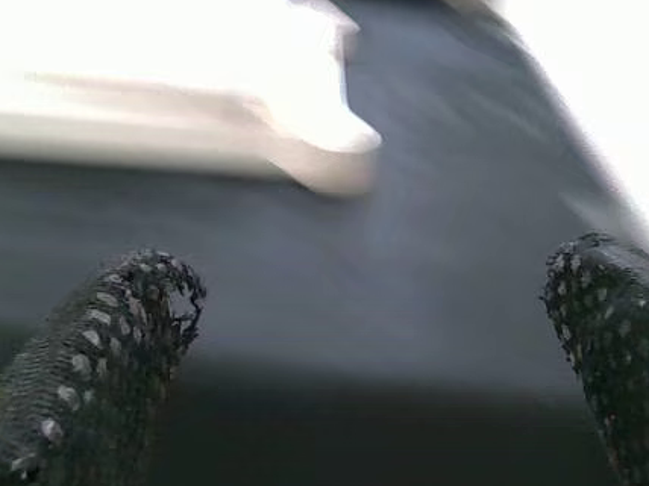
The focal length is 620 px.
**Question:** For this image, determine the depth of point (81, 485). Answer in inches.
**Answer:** About 2.5 in.

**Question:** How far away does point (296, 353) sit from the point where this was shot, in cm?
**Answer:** Looks like 25.7 cm.

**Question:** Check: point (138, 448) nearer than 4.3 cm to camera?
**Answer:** nope

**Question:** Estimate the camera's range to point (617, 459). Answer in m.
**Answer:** The depth is 0.081 m.

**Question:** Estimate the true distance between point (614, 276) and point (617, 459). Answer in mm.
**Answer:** Close to 24 mm.

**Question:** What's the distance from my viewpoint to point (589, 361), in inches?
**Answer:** It's roughly 3.4 in from the lens.

